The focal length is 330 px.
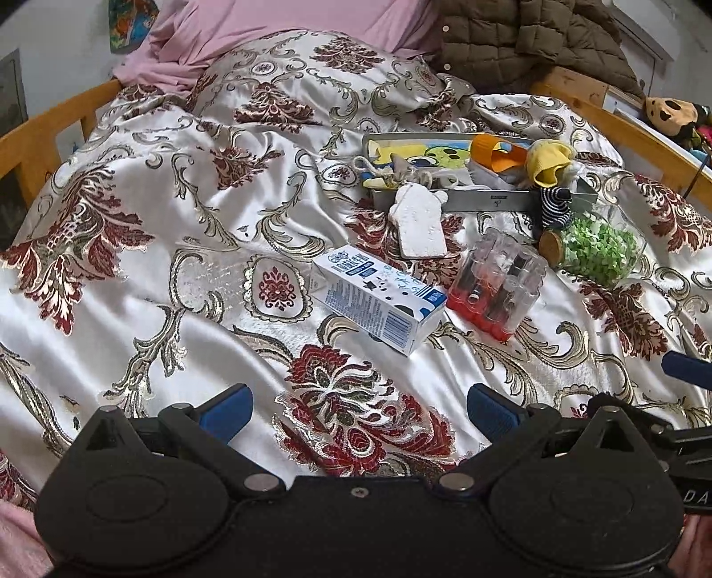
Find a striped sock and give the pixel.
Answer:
(556, 206)

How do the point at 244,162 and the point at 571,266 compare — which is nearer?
the point at 571,266

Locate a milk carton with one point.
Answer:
(378, 298)

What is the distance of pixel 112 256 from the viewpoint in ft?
0.657

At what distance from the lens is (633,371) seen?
0.261 metres

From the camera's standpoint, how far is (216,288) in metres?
0.256

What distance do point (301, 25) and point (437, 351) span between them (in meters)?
1.032

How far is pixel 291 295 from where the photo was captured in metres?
0.298

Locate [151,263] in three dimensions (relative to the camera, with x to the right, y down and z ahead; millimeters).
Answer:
(-163, -32, 221)

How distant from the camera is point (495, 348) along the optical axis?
28.4 centimetres

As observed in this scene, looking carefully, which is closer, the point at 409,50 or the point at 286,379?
the point at 286,379

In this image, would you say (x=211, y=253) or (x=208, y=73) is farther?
(x=208, y=73)

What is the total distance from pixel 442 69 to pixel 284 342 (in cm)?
100.4

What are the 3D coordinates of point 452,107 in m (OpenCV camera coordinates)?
(0.227, -0.489, 0.695)

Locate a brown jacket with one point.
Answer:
[529,40]

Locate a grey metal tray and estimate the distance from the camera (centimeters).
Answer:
(481, 201), 41.8 centimeters

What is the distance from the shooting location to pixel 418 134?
0.585 m

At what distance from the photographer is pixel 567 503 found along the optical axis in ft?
0.148

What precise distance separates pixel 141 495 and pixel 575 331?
36.2 cm

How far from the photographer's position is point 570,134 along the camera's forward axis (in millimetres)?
557

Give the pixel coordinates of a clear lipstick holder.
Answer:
(496, 284)

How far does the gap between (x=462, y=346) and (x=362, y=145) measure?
1.426ft
